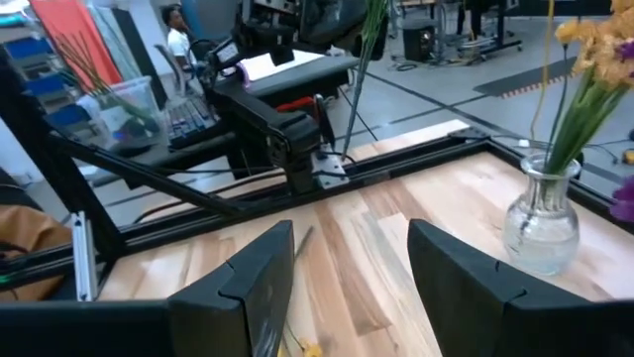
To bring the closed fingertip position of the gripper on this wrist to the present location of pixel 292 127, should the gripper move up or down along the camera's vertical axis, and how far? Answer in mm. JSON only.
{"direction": "up", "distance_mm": 106}

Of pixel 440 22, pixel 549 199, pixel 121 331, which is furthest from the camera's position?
pixel 440 22

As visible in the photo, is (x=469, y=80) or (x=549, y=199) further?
(x=469, y=80)

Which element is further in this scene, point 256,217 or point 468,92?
point 468,92

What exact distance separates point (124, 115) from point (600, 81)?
3.403ft

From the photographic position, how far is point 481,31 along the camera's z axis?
452.5 centimetres

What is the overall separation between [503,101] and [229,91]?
118.36 inches

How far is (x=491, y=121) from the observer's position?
2.63 meters

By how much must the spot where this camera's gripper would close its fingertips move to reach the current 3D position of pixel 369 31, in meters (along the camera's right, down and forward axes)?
(0.042, -0.179, 0.236)

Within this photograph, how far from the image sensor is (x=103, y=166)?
499 mm

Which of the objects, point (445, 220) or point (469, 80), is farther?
point (469, 80)

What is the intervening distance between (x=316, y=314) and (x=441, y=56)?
4.74 meters

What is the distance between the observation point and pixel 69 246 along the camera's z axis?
0.60 m

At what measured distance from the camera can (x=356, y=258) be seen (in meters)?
0.46

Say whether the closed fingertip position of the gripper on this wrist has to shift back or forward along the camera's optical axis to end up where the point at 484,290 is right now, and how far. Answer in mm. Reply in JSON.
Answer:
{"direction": "back", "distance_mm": 46}

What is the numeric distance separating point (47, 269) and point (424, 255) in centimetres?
70.9

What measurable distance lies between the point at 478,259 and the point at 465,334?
1.7 cm

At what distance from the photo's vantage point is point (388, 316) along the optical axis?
14.33 inches

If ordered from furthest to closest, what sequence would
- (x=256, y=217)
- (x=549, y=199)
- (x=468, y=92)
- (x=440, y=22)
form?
1. (x=440, y=22)
2. (x=468, y=92)
3. (x=256, y=217)
4. (x=549, y=199)

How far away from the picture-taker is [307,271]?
1.489 ft

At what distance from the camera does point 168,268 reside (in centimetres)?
52.3

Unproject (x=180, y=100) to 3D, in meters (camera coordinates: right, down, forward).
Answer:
(-0.523, -0.292, 1.185)

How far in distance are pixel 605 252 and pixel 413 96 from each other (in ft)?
11.06

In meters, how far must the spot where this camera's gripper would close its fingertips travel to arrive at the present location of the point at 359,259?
0.36

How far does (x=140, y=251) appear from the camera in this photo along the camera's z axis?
581 mm

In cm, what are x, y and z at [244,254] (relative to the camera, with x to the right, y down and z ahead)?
(-1.9, 1.8, 7.7)

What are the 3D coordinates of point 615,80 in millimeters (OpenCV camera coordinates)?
(226, -75, 243)
